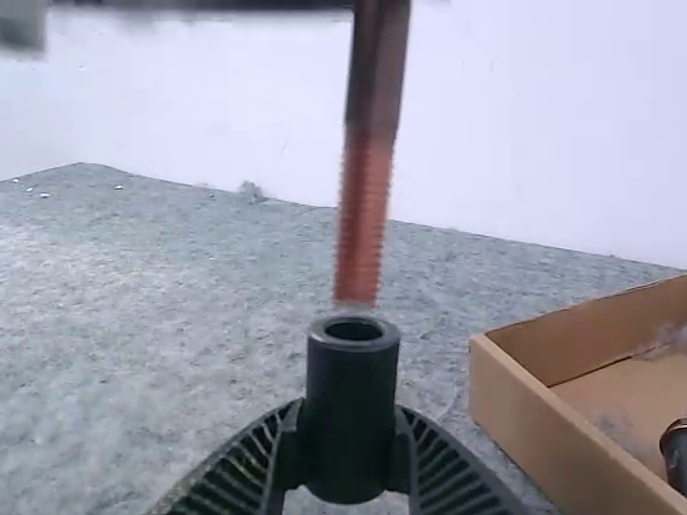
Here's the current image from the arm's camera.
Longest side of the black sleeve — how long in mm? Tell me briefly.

41 mm or so.

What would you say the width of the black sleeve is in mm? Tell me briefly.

About 21 mm.

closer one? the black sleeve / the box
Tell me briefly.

Should be the black sleeve.

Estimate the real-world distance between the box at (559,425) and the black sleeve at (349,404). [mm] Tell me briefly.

I get 108 mm.

